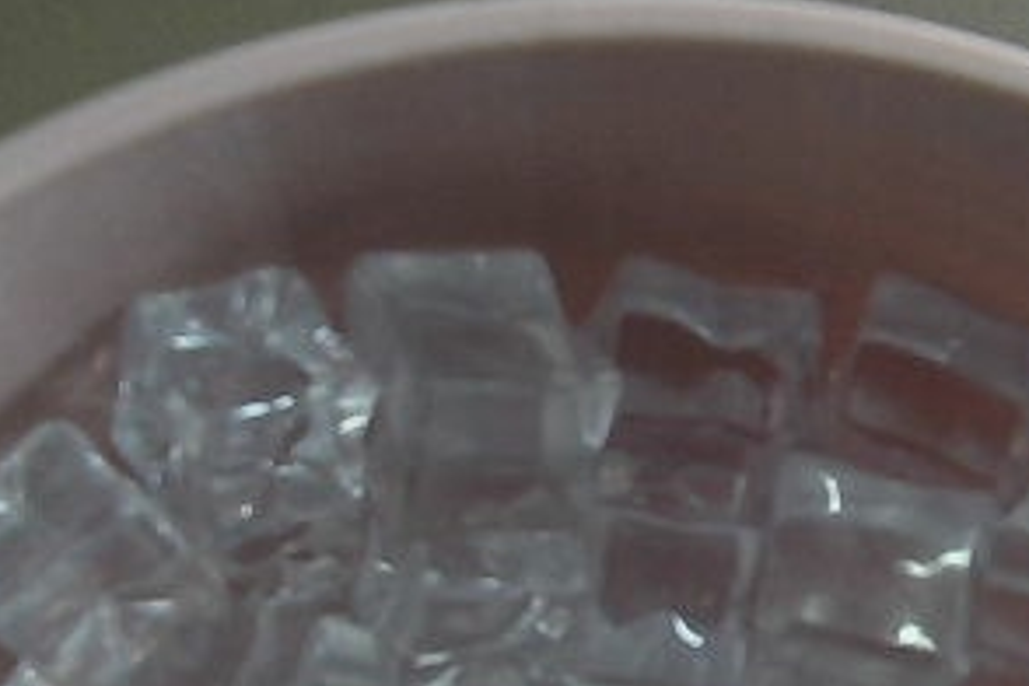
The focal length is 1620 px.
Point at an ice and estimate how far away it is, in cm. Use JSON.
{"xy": [243, 411], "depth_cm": 15.4}
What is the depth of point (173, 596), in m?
0.16
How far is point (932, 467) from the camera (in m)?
0.17
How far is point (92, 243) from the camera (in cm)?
12.9
